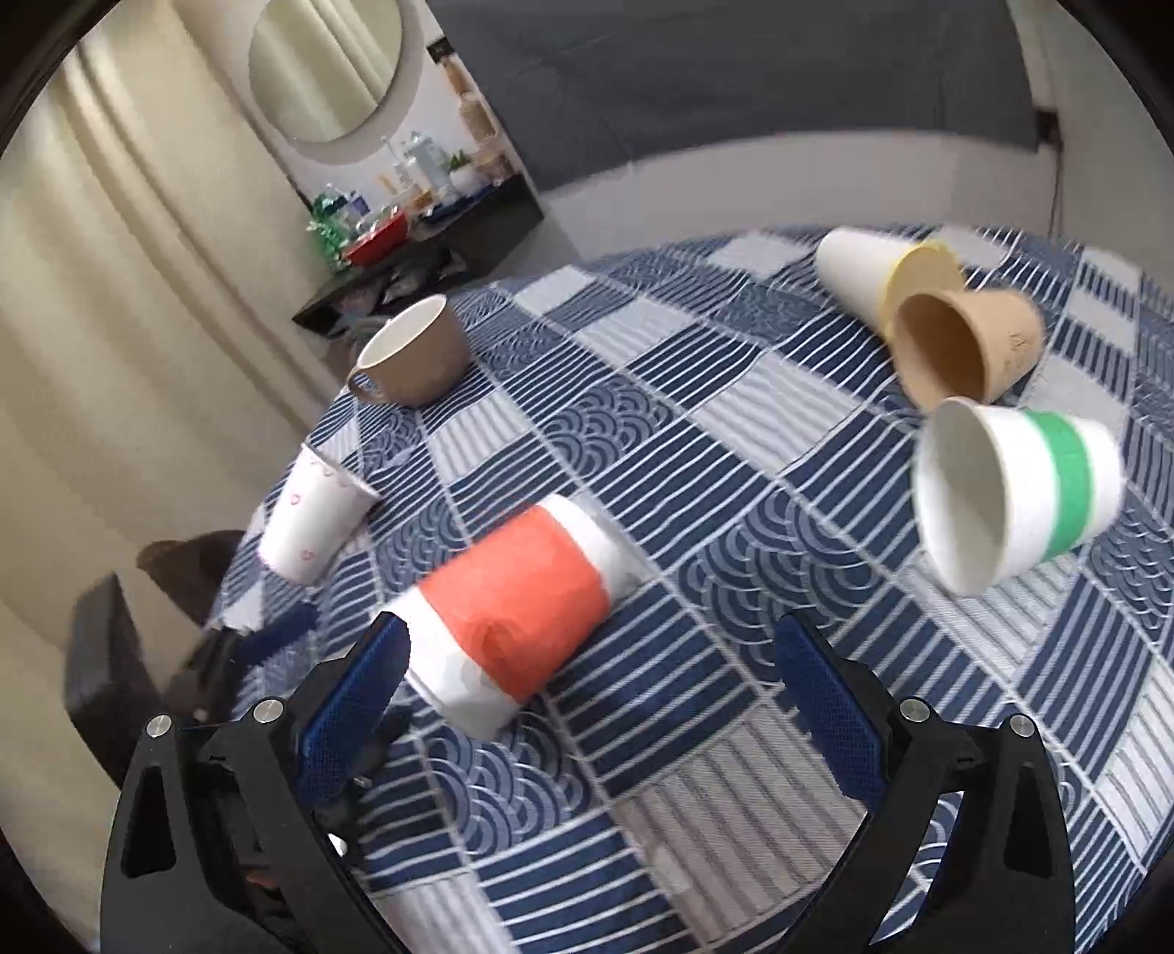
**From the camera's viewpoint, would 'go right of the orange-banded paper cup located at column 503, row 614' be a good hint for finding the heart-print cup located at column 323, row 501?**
No.

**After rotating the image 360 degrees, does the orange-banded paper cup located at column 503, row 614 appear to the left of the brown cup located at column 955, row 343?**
Yes.

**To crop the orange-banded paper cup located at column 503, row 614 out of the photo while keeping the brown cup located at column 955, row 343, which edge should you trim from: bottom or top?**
Bottom.

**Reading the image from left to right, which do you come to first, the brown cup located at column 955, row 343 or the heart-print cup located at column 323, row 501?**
The heart-print cup.

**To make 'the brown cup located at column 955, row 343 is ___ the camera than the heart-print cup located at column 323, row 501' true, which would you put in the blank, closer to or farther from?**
Closer to.

